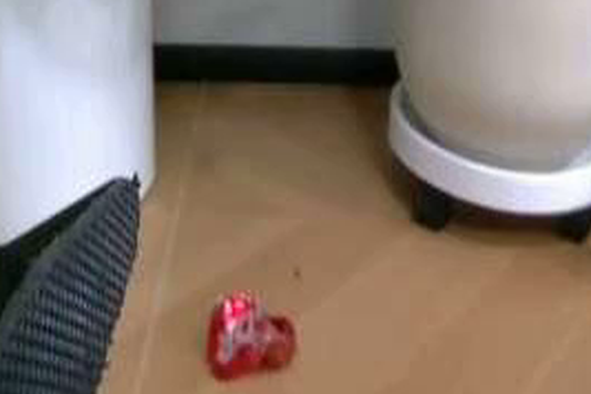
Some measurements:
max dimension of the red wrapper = 0.110 m
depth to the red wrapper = 0.866 m
